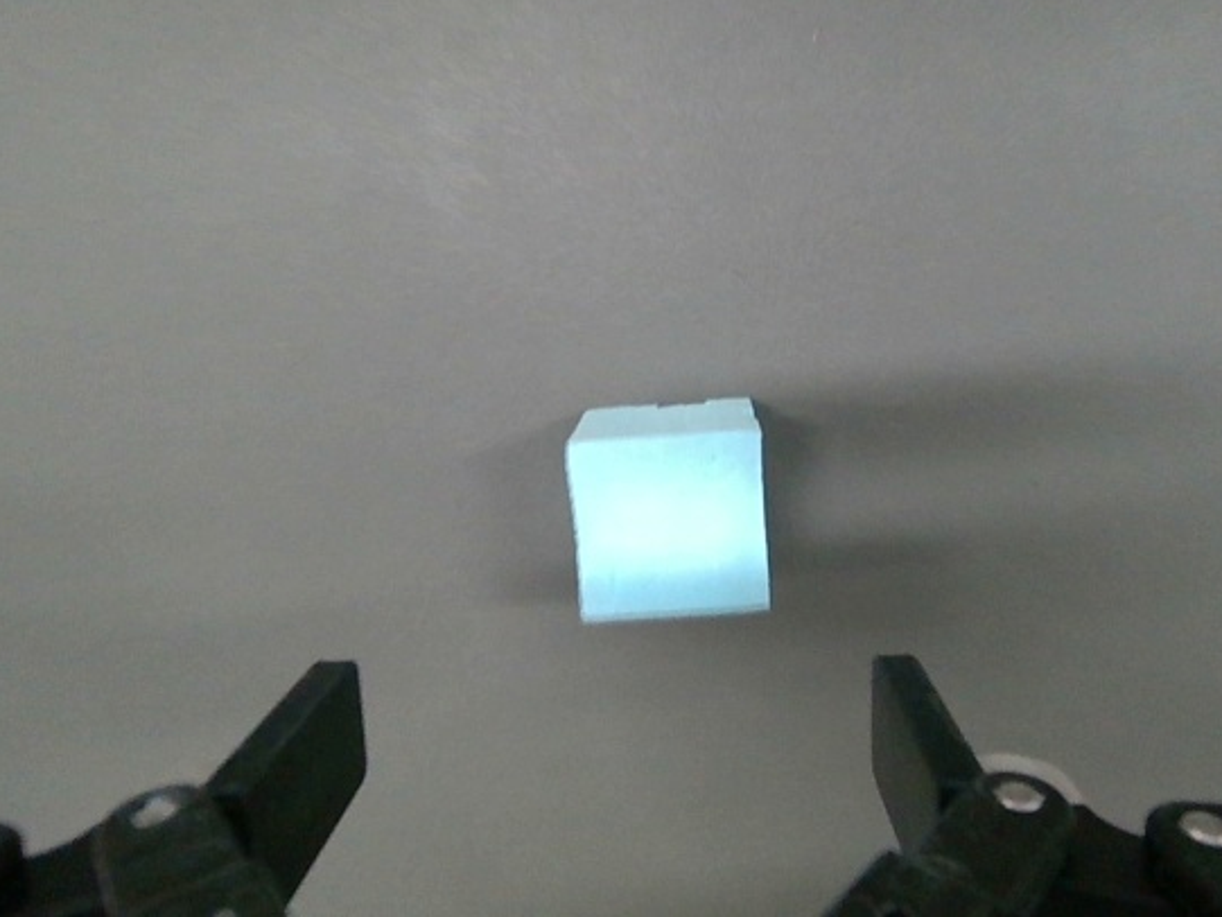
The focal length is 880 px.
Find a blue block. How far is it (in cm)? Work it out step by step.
Location: (665, 513)
Endpoints: (571, 519), (767, 503)
Span in the image = sqrt((767 - 571)^2 + (519 - 503)^2) = 197 px
Actual span ≈ 6.1 cm
Distance = focal length * actual span / span in the image = 880 * 6.1 / 197 = 27.2 cm
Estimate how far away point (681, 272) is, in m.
0.318
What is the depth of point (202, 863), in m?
0.091
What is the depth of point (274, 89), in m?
0.310
